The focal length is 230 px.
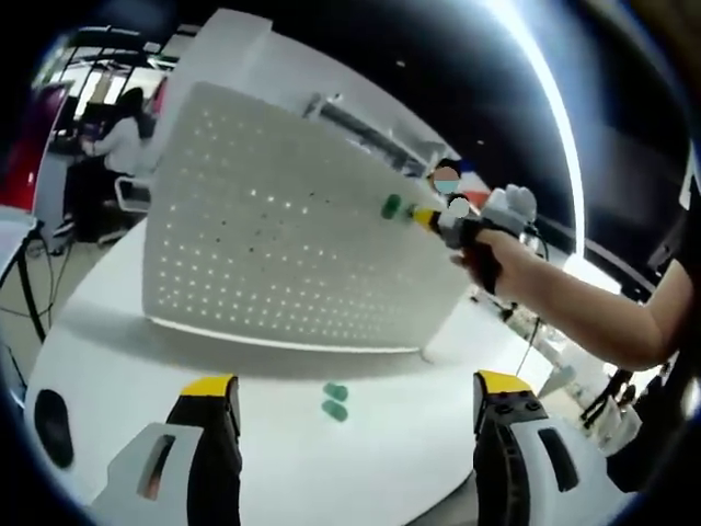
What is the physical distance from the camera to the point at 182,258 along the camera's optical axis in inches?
10.51

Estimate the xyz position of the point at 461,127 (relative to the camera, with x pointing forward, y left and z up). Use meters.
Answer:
(2.634, -1.544, 2.003)

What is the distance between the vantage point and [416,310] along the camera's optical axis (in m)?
0.543

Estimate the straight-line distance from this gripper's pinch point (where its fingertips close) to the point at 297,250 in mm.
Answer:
245

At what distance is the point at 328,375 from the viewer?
1.341ft

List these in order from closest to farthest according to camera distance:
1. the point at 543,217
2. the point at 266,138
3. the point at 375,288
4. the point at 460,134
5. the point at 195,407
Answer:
1. the point at 195,407
2. the point at 266,138
3. the point at 375,288
4. the point at 460,134
5. the point at 543,217

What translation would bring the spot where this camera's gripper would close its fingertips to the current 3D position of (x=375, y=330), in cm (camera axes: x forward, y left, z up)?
(38.7, -5.1, -9.0)

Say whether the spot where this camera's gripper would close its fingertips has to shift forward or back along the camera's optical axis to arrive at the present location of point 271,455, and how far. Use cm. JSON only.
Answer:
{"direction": "forward", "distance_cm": 8.8}

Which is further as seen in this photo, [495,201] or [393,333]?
[393,333]

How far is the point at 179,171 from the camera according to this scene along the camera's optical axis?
0.214 meters

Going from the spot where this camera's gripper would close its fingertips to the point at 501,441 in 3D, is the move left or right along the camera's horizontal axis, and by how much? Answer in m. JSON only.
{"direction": "right", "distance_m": 0.052}

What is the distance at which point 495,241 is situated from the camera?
0.260 meters

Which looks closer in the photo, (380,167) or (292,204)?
(292,204)

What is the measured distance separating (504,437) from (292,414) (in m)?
0.324

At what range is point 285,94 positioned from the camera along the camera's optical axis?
2029 mm

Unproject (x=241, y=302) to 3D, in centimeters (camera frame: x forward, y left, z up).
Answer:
(34.2, 18.0, -5.6)

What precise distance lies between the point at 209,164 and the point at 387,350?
552mm

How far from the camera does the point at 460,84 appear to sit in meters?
1.819

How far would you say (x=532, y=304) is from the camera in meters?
0.210

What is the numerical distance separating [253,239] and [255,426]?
26.3 centimetres

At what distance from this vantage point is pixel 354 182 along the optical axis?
325 mm

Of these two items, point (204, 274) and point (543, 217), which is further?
point (543, 217)

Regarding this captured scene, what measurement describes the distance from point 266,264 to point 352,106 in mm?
2870

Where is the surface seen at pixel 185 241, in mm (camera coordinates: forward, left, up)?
(260, 232, 36)

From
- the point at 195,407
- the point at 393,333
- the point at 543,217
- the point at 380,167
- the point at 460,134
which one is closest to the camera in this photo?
the point at 195,407

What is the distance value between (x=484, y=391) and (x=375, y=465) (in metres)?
0.296

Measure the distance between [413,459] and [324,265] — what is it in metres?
0.367
